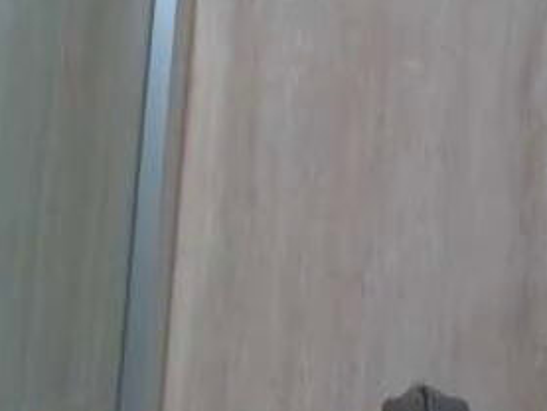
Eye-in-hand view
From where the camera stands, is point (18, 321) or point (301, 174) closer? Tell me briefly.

Point (18, 321), I think.

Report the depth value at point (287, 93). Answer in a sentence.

I'd say 672 millimeters.

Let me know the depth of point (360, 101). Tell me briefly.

About 653 millimeters from the camera.

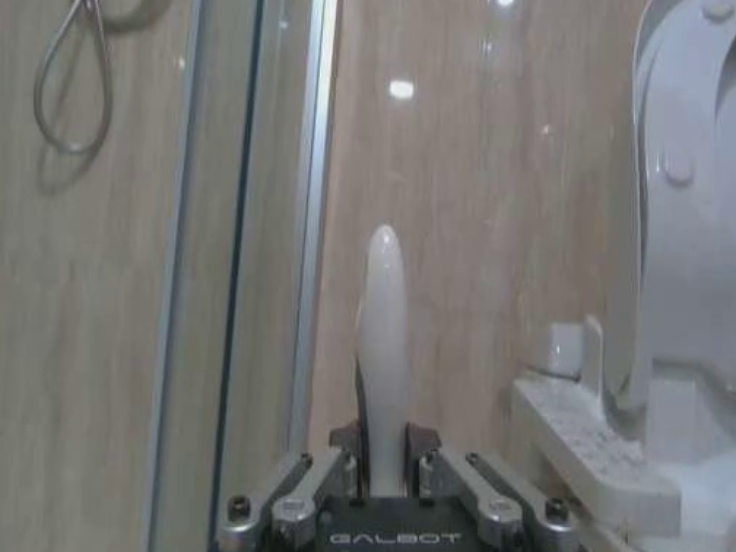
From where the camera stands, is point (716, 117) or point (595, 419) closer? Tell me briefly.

Point (595, 419), I think.

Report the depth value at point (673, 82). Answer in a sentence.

I'd say 566 millimeters.

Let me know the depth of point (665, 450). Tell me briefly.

About 509 millimeters from the camera.

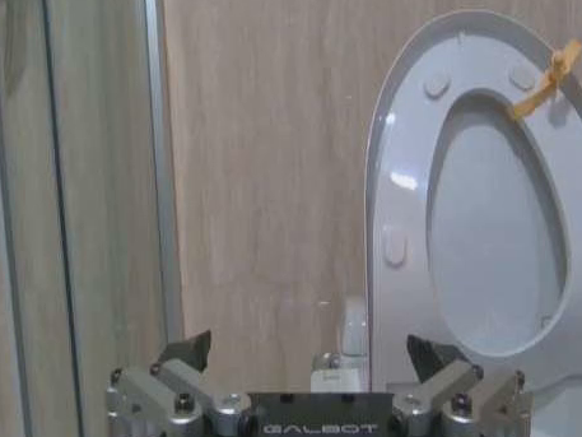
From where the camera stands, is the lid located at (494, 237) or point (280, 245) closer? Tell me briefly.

The lid located at (494, 237), I think.

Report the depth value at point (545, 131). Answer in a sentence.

I'd say 610 millimeters.

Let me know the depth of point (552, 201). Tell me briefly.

About 617 millimeters from the camera.

